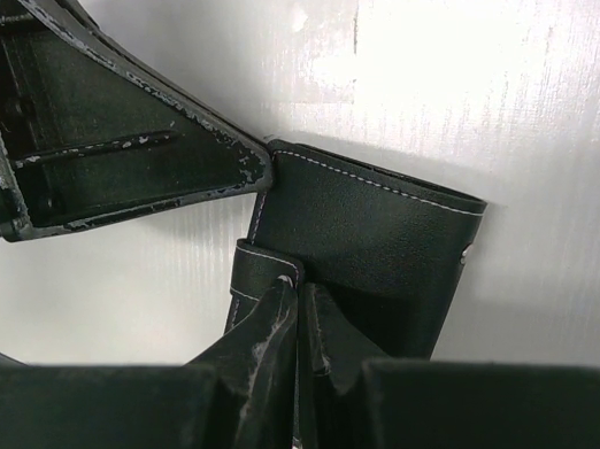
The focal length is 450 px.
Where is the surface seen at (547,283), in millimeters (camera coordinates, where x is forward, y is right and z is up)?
(136, 76, -18)

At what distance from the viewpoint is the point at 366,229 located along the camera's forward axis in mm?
144

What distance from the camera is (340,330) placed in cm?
9.9

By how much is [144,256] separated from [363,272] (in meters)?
0.120

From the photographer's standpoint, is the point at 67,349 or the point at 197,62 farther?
the point at 67,349

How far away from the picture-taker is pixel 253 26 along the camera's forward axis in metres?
0.171

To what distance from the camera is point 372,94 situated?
0.502 feet

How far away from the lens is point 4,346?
0.295 metres

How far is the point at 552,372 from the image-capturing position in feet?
0.110

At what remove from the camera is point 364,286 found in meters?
0.147

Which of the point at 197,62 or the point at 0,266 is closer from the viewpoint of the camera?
the point at 197,62

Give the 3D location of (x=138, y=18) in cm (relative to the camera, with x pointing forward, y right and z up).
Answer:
(19.7, -7.0, 8.9)

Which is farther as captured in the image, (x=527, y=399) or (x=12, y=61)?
(x=12, y=61)

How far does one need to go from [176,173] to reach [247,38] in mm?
62

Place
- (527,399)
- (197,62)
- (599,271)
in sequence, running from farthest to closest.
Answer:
(197,62)
(599,271)
(527,399)

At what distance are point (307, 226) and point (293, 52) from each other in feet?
0.210

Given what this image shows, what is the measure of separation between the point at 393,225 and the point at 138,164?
0.084 m

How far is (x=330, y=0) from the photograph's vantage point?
0.155 m

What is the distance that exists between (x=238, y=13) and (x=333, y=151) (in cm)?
6.5

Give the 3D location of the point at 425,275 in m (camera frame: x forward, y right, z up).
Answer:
(0.138, 0.039, -0.016)

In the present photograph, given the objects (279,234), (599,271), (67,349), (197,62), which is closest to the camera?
(599,271)

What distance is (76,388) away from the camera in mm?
33

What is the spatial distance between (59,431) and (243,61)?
0.538 ft
